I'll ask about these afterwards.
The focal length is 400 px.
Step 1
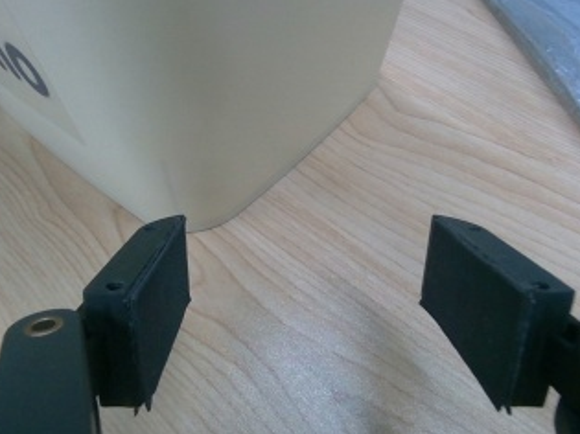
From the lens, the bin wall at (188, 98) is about 3.8 in away.
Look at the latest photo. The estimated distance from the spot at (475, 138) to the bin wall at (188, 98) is 5.2 in.
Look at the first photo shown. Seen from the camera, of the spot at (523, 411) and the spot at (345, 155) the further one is the spot at (345, 155).
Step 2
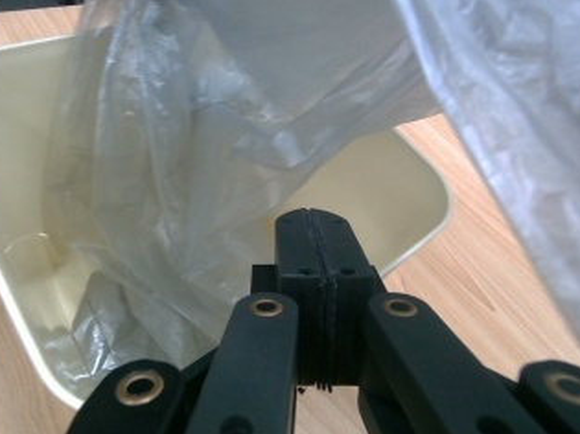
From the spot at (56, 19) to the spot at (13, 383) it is 14.6 in.
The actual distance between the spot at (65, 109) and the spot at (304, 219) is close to 5.4 in.
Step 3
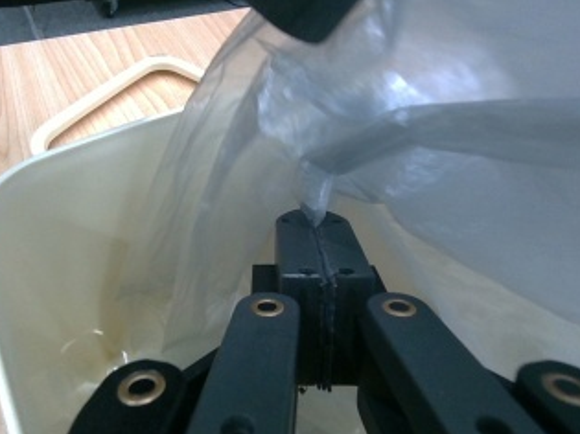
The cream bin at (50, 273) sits 5.6 in from the camera.
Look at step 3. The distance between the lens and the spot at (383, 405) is 2.6 in.
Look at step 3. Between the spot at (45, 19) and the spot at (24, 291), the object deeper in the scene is the spot at (45, 19).
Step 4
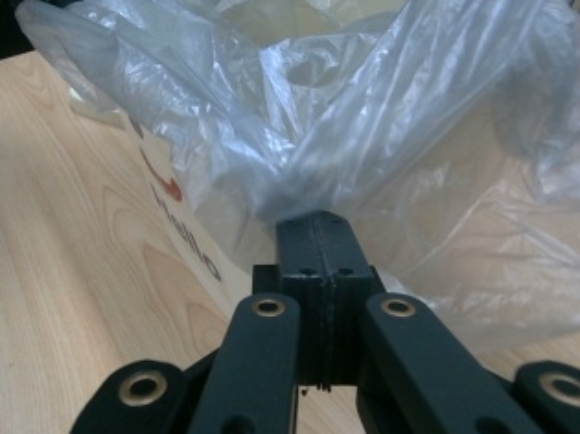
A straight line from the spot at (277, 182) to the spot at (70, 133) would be 12.2 in long.
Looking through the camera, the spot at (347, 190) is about 4.6 in away.
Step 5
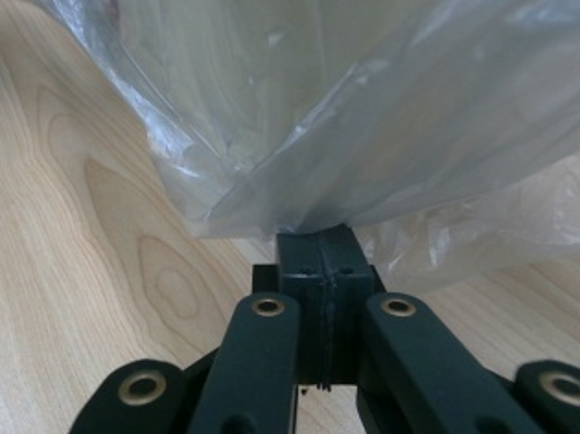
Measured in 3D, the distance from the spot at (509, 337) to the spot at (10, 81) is 11.3 in.
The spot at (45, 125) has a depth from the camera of 8.2 in.
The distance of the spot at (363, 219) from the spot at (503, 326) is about 3.1 in.
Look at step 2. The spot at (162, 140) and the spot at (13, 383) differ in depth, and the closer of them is the spot at (162, 140).
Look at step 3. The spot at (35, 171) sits 4.5 in from the camera.
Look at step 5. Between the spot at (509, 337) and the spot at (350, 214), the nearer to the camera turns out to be the spot at (350, 214).
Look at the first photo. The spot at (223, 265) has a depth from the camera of 5.2 in.
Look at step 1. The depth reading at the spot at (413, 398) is 4.4 in.
